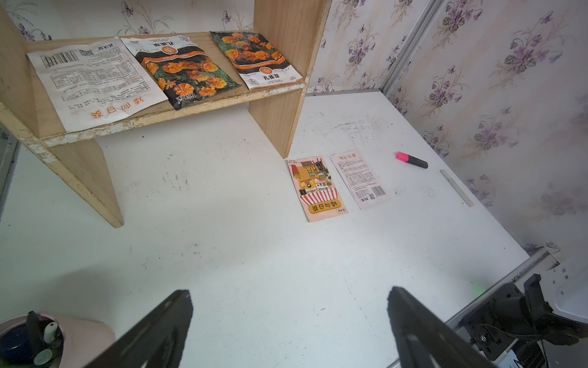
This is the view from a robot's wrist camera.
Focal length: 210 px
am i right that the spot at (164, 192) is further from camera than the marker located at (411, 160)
No

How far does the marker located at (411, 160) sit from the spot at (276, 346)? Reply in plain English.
Roughly 608 millimeters.

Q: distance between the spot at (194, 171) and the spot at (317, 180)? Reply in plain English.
Straight line: 305 millimeters.

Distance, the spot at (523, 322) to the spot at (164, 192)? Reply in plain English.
It's about 733 millimeters.

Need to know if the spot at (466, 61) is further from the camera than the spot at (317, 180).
Yes

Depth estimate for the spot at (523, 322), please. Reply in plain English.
Roughly 378 millimeters.

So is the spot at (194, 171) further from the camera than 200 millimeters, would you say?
Yes

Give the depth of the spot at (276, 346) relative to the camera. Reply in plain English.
Maybe 342 millimeters.

